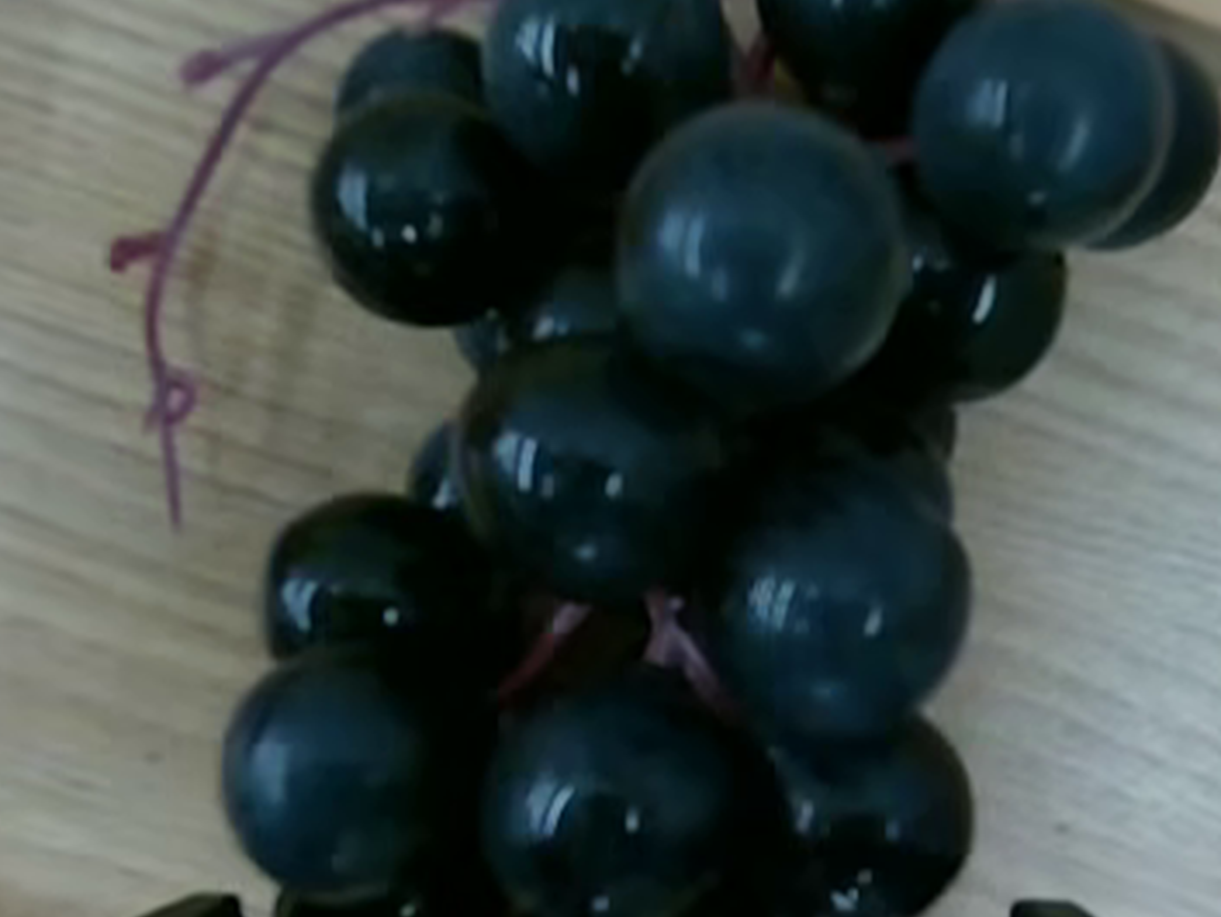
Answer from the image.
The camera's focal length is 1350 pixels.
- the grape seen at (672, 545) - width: 21 mm
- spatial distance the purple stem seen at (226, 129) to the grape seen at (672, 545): 82 mm
